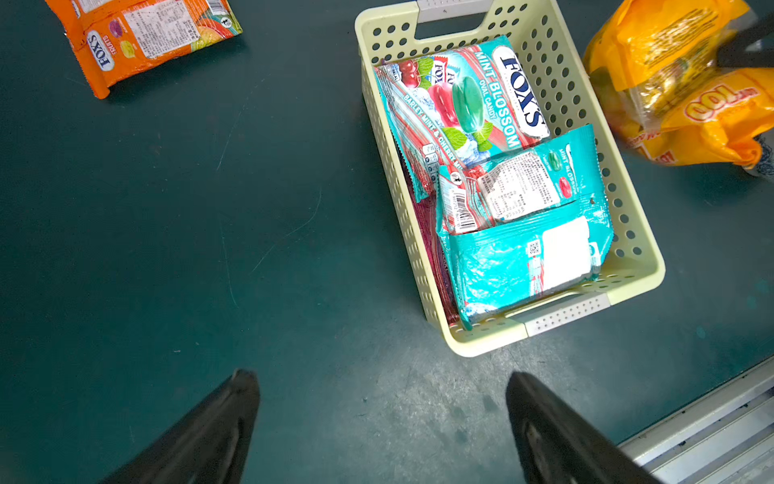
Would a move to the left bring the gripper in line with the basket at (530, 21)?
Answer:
nope
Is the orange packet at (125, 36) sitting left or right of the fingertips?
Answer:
left
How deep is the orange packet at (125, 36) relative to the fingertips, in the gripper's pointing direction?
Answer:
27.3 cm
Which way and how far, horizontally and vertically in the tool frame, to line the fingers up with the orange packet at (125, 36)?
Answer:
26.6 cm to the left and 13.3 cm up
